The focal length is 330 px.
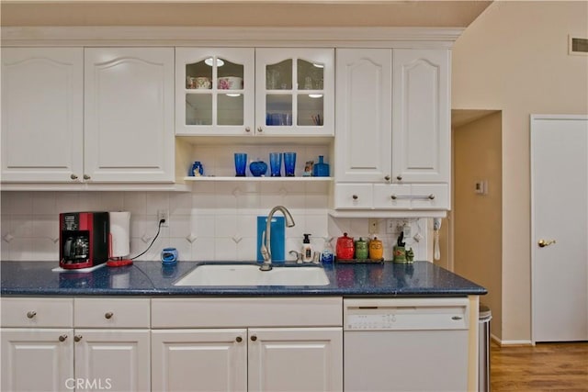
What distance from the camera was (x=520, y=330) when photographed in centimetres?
279

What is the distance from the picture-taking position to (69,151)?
1902 millimetres

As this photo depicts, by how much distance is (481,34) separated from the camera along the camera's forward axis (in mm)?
2688

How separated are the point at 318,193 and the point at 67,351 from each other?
1.58 m

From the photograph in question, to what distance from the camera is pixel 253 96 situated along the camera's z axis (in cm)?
191

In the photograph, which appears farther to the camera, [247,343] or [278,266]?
[278,266]

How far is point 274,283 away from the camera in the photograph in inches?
81.0

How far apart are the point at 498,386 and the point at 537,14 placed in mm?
2868

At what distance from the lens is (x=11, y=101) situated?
1.89 metres

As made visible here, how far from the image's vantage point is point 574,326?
2.82 metres

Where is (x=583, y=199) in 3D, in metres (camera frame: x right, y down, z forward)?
(2.42, 0.03, 2.80)

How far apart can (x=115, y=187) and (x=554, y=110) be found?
335 centimetres

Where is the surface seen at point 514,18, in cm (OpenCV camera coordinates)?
(179, -144, 272)

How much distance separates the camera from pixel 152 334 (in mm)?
1562

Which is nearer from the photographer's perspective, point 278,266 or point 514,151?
point 278,266

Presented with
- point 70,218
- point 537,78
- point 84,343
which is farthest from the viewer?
point 537,78

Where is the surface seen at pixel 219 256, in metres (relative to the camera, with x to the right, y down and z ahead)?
(-0.50, 0.41, 2.24)

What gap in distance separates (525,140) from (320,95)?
1948 millimetres

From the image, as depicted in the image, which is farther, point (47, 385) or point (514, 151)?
point (514, 151)

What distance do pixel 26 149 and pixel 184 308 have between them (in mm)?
1322

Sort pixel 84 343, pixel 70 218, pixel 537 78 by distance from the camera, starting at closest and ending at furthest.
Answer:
pixel 84 343 < pixel 70 218 < pixel 537 78

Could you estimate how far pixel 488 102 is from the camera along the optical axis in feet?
8.95

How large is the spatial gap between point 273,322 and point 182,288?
46cm
